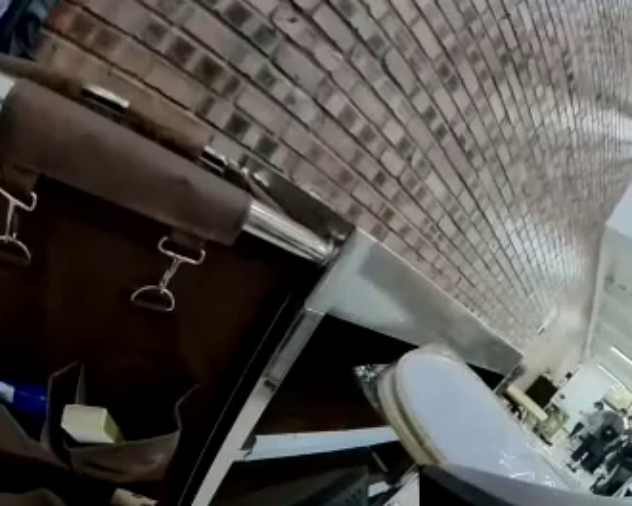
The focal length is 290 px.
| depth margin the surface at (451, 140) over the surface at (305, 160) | 132 mm. |
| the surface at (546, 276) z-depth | 1709 mm. |
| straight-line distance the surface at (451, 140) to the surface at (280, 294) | 850 mm. |
